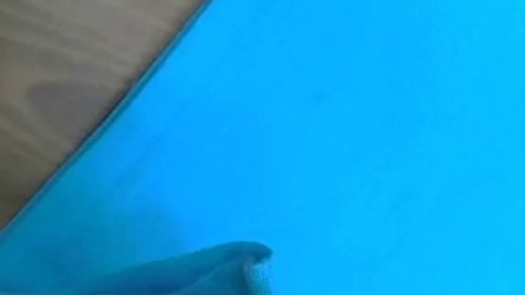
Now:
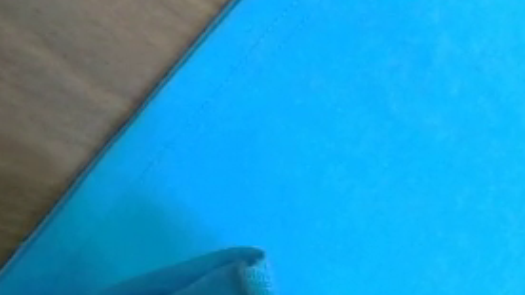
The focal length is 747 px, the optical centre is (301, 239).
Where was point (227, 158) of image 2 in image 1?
[335, 11]
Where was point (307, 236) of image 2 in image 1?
[411, 101]
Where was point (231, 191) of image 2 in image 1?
[338, 46]
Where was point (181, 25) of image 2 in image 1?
out of view
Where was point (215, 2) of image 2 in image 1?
out of view
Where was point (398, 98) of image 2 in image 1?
out of view
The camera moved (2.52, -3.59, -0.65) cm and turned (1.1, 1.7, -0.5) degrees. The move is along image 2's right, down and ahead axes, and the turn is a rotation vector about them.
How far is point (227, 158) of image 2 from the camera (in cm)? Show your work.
Same point in image 1: (335, 11)
Lens distortion: small
Without the rotation = (335, 11) rotated by (-1.1, -1.7, 0.5) degrees = (315, 27)
Disparity in y = 27 - 158 = -131 px
Pixels from centre = 27 - 239 = -212 px
Depth = (focal length * move down - pixels from centre * move ahead) / disparity = (747 * (-3.59) - (-212) * (-0.65)) / (-131) = (-2681.73 - 137.8) / (-131) = -2819.53 / (-131) = 21.5 cm
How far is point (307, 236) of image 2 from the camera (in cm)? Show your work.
Same point in image 1: (411, 101)
Lens distortion: small
Without the rotation = (411, 101) rotated by (-1.1, -1.7, 0.5) degrees = (389, 117)
Disparity in y = 117 - 236 = -119 px
Pixels from centre = 117 - 239 = -122 px
Depth = (focal length * move down - pixels from centre * move ahead) / disparity = (747 * (-3.59) - (-122) * (-0.65)) / (-119) = (-2681.73 - 79.3) / (-119) = -2761.03 / (-119) = 23.2 cm
